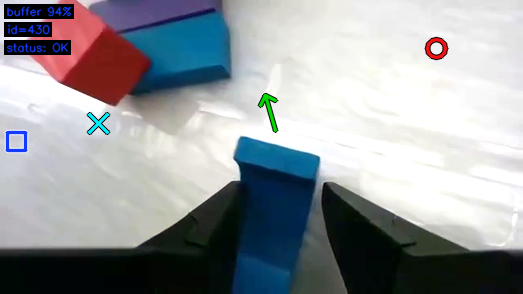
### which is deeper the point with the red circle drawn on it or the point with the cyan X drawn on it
the point with the cyan X drawn on it

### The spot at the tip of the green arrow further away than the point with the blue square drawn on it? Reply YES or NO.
NO

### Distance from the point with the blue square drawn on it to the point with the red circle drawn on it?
23.7 cm

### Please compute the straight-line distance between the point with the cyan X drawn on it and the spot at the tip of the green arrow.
9.8 cm

